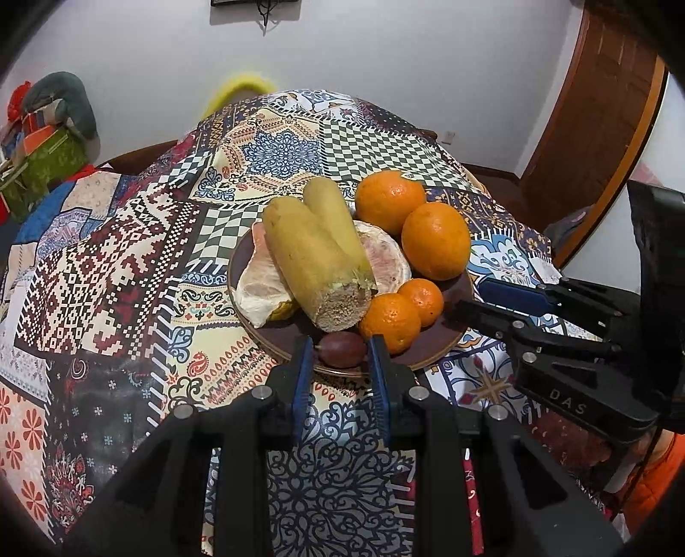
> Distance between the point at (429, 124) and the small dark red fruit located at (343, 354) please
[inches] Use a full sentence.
The distance of the point at (429, 124) from the small dark red fruit located at (343, 354) is about 65.9 inches.
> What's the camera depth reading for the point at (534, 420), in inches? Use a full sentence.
In this image, the depth of the point at (534, 420) is roughly 5.4 inches.
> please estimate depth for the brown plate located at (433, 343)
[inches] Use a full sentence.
From the lens, the brown plate located at (433, 343) is about 6.3 inches away.
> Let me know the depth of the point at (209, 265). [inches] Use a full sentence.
The point at (209, 265) is at a depth of 7.4 inches.
